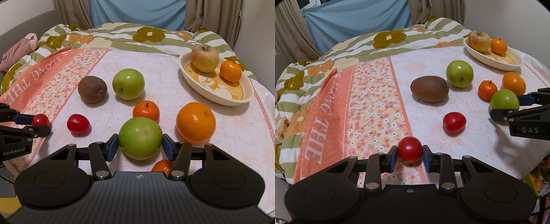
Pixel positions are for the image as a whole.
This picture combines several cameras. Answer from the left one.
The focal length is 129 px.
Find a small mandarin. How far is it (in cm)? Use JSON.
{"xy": [146, 110], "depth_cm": 17.9}
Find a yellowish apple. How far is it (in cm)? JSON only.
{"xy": [205, 58], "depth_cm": 24.6}
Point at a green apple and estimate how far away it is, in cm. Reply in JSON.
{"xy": [140, 137], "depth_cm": 12.0}
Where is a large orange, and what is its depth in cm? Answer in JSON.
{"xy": [196, 122], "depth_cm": 15.1}
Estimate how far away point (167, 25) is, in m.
1.266
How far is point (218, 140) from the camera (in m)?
0.173
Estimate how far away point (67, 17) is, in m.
1.133
